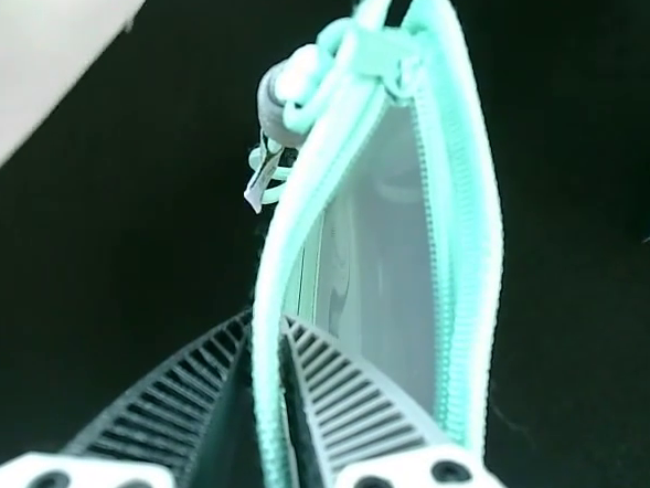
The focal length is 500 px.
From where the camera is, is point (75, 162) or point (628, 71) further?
point (75, 162)

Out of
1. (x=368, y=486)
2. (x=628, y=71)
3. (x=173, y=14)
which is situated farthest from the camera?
(x=173, y=14)

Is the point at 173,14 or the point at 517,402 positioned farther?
the point at 173,14

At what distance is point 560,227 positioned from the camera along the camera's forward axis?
264mm

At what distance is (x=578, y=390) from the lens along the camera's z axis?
26.1 centimetres

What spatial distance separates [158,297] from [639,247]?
328mm

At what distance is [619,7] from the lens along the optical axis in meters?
0.250

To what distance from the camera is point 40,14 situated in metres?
0.427

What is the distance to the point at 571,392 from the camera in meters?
0.262

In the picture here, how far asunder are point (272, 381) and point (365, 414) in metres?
0.032

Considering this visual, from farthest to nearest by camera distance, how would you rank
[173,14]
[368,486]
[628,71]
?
[173,14] > [628,71] > [368,486]

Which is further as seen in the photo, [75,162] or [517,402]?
[75,162]

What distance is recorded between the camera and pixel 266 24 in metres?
0.345

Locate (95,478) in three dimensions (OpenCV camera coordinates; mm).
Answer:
(-33, 34, 71)

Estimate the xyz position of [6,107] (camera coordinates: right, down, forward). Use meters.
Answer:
(-0.304, -0.130, 0.472)

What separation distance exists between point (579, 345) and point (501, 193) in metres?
0.088

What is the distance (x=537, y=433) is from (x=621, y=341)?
6.5 cm

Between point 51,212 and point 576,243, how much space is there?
434 millimetres

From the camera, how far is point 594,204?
257 mm

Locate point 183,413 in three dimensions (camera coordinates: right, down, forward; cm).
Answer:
(-2.7, 3.3, 9.5)

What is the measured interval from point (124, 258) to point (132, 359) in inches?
3.33

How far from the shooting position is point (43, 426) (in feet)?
1.535

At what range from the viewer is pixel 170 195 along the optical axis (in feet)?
1.282
